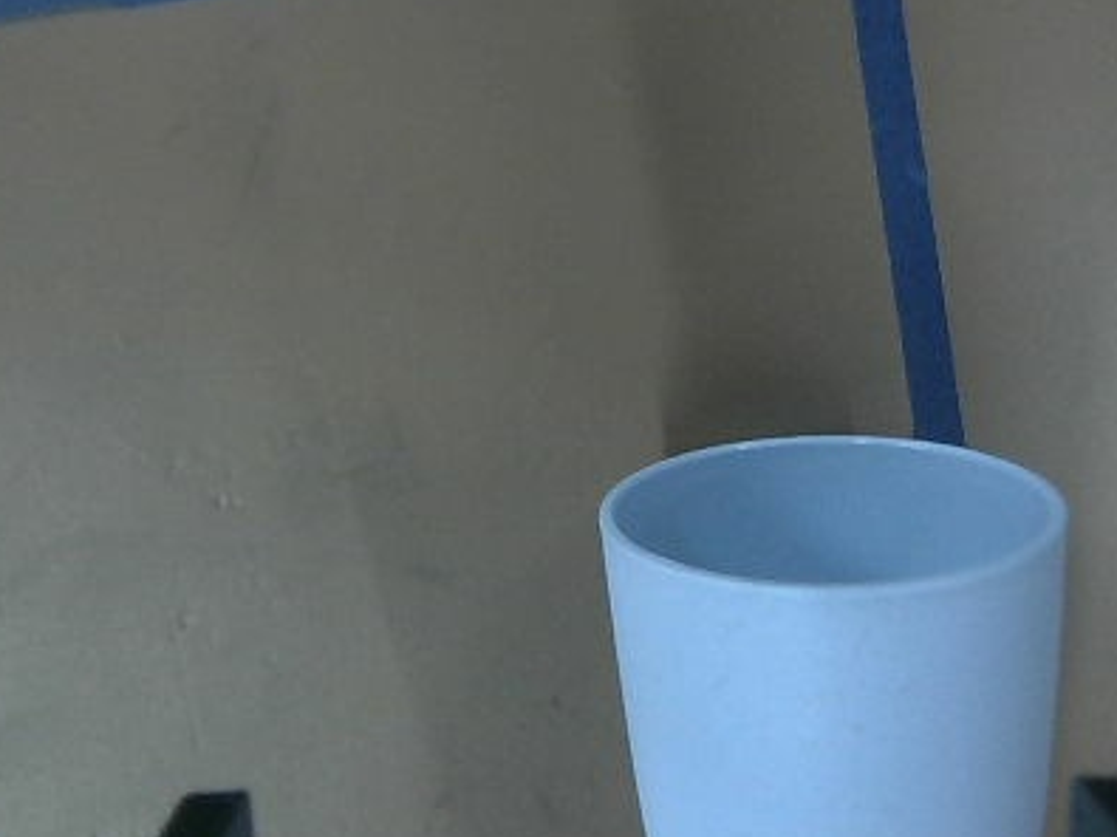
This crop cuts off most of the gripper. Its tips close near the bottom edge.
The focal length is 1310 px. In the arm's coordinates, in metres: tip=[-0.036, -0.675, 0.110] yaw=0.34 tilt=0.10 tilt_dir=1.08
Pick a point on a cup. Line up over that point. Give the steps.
Cup: pixel (841, 603)
Spot straight below the gripper: (581, 606)
Error right in the picture ~ 0.033 m
Error up in the picture ~ 0.017 m
Picture right, in the arm's axes = (cos(yaw), sin(yaw)) = (cos(0.34), sin(0.34)) = (0.943, 0.333)
Picture up, in the arm's axes = (-sin(yaw), cos(yaw)) = (-0.333, 0.943)
Move = error right * picture right + error up * picture up = 0.033 * (0.943, 0.333) + 0.017 * (-0.333, 0.943) = (0.025, 0.027) m
Target = tip + move = (-0.036, -0.675) + (0.025, 0.027) = (-0.011, -0.648) m
Distance to move = sqrt(0.025**2 + 0.027**2) = 0.037 m
Already lined up (within 0.02 m)? 0.037 >= 0.02, so no
